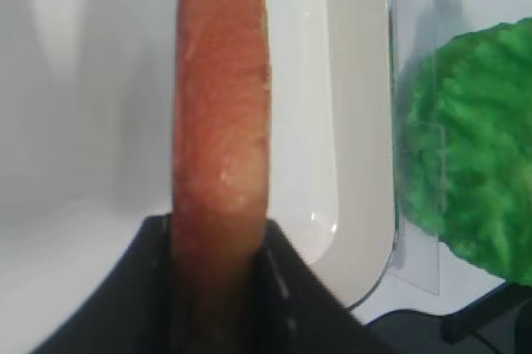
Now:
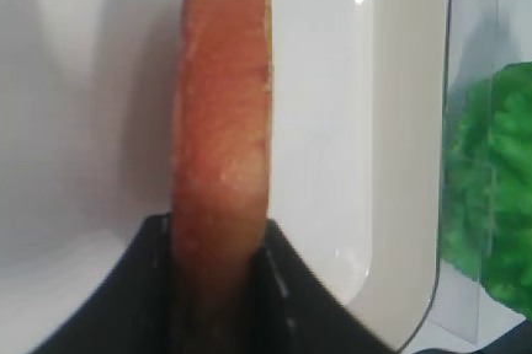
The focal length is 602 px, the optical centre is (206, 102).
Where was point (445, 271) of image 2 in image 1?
[409, 231]
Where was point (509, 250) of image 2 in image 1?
[466, 207]
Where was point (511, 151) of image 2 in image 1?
[461, 114]
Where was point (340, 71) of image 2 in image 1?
[298, 44]
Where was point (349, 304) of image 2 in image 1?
[319, 260]
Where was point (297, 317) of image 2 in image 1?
on the gripper
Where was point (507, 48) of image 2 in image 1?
[459, 24]
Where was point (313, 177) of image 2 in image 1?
[278, 140]
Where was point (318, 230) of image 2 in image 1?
[285, 189]
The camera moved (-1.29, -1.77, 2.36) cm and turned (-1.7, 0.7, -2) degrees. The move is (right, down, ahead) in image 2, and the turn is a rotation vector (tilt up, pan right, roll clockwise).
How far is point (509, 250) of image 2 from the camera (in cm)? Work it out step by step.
In image 1: (466, 207)
Lens distortion: small
Corrected for the turn = (466, 207) rotated by (1.7, -0.7, 2) degrees = (453, 197)
Disparity in x = 453 − 509 = -56 px
Pixels from centre = 453 − 206 = 247 px
Depth = (focal length × move right − pixels from centre × move ahead) / disparity = (602 × (-1.29) − 247 × 2.36) / (-56) = (-776.58 − 582.92) / (-56) = -1359.5 / (-56) = 24.3 cm
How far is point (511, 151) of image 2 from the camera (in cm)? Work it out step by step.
In image 1: (461, 114)
Lens distortion: small
Corrected for the turn = (461, 114) rotated by (1.7, -0.7, 2) degrees = (452, 105)
Disparity in x = 452 − 511 = -59 px
Pixels from centre = 452 − 206 = 246 px
Depth = (focal length × move right − pixels from centre × move ahead) / disparity = (602 × (-1.29) − 246 × 2.36) / (-59) = (-776.58 − 580.56) / (-59) = -1357.14 / (-59) = 23.0 cm
